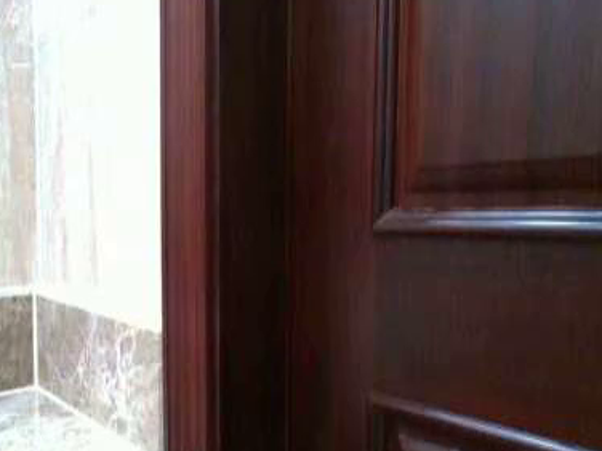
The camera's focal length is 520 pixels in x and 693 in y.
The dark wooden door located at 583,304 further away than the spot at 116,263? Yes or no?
No
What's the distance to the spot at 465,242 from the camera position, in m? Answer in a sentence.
From the viewpoint of this photo, the spot at 465,242 is 0.458 metres away.
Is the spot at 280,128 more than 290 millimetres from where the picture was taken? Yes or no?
Yes
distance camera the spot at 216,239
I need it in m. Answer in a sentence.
The spot at 216,239 has a depth from the camera of 0.508 metres.
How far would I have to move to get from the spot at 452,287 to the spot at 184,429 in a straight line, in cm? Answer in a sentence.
A straight line from the spot at 452,287 to the spot at 184,429 would be 28.5 centimetres long.
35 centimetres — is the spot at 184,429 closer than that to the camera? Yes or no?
No
